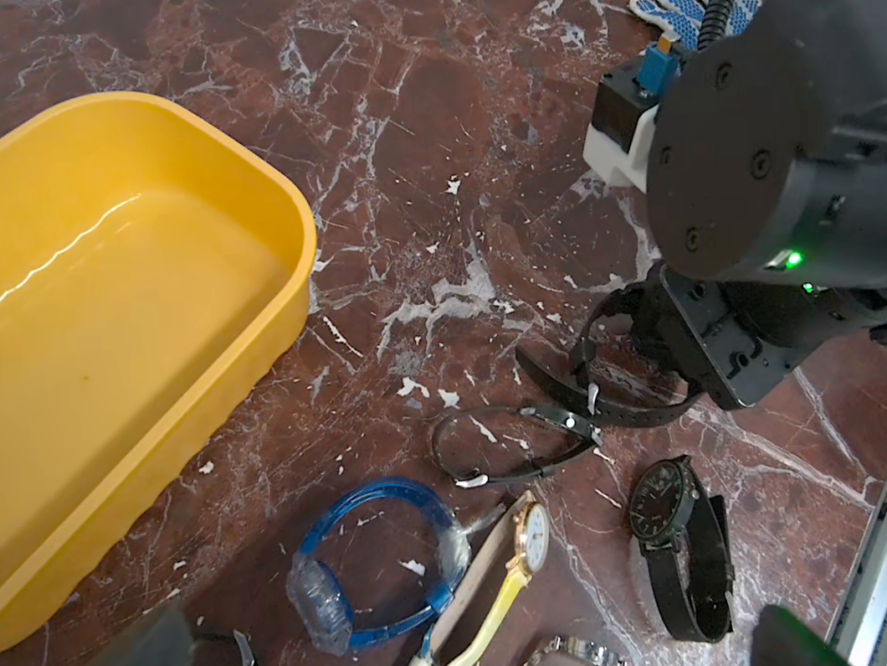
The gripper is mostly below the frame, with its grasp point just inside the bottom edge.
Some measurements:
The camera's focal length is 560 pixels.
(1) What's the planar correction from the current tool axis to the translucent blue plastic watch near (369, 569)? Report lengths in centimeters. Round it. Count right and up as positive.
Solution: -5, -13
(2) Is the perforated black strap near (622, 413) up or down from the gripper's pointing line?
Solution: down
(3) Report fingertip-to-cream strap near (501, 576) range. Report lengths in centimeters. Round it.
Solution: 19
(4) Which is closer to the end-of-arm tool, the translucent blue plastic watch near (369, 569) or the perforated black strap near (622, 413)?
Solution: translucent blue plastic watch
